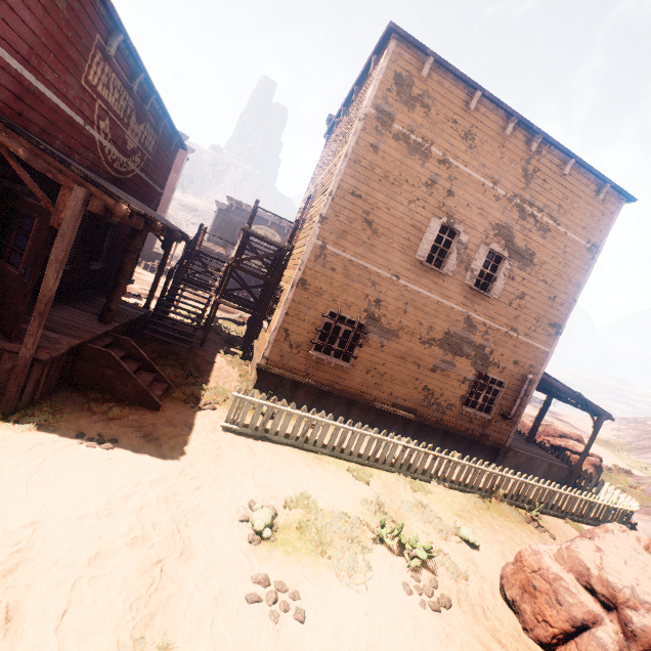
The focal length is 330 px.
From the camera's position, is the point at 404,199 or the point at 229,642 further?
the point at 404,199

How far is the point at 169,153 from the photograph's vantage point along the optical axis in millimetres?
12833

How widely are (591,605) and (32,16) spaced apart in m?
12.0

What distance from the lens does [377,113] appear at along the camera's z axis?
30.8 feet

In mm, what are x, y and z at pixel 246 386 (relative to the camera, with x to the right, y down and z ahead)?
(-2324, 1780, 9620)

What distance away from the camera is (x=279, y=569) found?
4.30m

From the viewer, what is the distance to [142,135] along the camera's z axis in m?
10.1

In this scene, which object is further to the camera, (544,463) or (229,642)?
(544,463)

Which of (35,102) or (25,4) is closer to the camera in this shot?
(25,4)

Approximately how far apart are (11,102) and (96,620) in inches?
286

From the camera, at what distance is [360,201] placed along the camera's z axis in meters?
9.75

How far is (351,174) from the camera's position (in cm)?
954

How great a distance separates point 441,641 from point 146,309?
1081 centimetres

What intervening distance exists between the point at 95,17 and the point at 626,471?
32946 mm

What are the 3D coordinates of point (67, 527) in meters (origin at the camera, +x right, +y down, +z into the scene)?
(-2.93, 2.29, 3.71)

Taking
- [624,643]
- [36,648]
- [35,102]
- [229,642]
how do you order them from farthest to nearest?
1. [35,102]
2. [624,643]
3. [229,642]
4. [36,648]

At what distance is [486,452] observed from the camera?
12634 mm

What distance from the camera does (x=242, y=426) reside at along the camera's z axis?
7433 millimetres

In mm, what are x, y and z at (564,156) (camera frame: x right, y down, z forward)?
(8044, -5707, 11007)

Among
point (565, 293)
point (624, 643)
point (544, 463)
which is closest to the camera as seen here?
point (624, 643)

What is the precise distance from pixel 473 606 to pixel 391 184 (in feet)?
32.4

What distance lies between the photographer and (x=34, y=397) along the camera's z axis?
215 inches

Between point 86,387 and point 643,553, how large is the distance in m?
10.5
